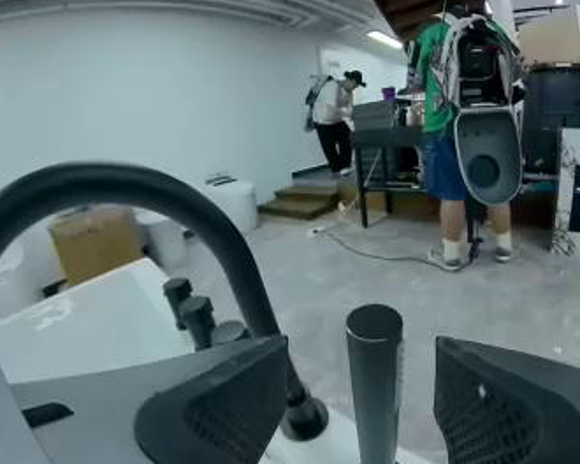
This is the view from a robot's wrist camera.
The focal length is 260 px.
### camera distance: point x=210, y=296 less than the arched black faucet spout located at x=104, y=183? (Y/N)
N

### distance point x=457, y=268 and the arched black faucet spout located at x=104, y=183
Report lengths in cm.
About 167 centimeters, straight-line.

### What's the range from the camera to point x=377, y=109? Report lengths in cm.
It's about 245 centimeters away.

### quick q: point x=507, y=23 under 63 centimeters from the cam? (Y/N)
N

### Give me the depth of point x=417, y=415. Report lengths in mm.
It's roughly 729 millimeters from the lens.

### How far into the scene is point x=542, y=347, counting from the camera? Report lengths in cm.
The camera is 73 centimeters from point x=542, y=347.

